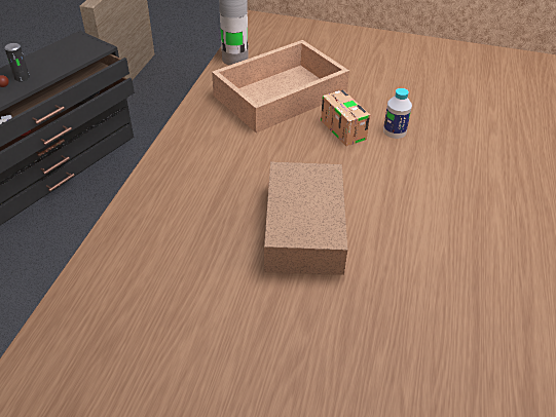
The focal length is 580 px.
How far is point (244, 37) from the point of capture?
5.273ft

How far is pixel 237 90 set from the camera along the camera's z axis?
4.704 ft

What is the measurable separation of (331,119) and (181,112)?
0.388 m

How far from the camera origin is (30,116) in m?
2.044

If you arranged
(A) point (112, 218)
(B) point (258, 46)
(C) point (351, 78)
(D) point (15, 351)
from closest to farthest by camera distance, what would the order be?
(D) point (15, 351), (A) point (112, 218), (C) point (351, 78), (B) point (258, 46)

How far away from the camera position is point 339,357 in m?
1.000

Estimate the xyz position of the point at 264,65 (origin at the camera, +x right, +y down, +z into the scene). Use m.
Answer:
(-0.037, -0.393, 1.576)

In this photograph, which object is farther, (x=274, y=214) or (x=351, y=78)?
(x=351, y=78)

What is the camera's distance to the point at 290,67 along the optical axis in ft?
5.384

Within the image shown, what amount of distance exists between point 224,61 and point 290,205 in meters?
0.685

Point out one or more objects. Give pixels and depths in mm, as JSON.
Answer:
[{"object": "bottle", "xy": [398, 114], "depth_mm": 1379}, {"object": "box", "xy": [305, 219], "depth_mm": 1126}]

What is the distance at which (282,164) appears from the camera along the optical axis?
48.76 inches

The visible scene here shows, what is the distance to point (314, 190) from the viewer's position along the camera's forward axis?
1183mm

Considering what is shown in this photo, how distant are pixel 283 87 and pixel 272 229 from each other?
599mm

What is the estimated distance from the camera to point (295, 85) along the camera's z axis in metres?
1.585

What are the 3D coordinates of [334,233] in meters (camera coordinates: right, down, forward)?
(0.106, 0.047, 1.100)

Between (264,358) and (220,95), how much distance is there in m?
0.763
